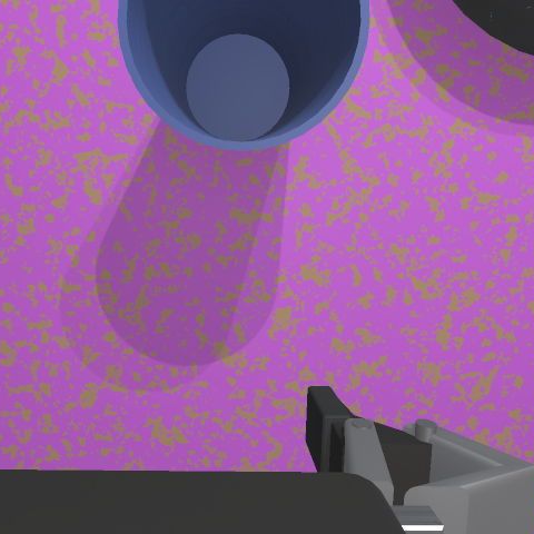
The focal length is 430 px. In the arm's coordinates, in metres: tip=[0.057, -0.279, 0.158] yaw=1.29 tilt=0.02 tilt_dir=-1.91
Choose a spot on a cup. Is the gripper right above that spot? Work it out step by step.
Cup: pixel (243, 65)
Where the gripper would land: (183, 319)
Error right in the image: about 0.030 m
Error up in the image: about 0.134 m
Image right, in the arm's axes = (cos(yaw), sin(yaw)) = (cos(1.29), sin(1.29)) = (0.277, 0.961)
Image up, in the arm's axes = (-sin(yaw), cos(yaw)) = (-0.961, 0.277)
Move = error right * image right + error up * image up = 0.030 * (0.277, 0.961) + 0.134 * (-0.961, 0.277) = (-0.120, 0.066) m
Target = tip + move = (0.057, -0.279) + (-0.120, 0.066) = (-0.063, -0.213) m
Length of the move = sqrt((-0.120)^2 + 0.066^2) = 0.137 m
Lined up (within 0.02 m)? 0.137 >= 0.02, so no
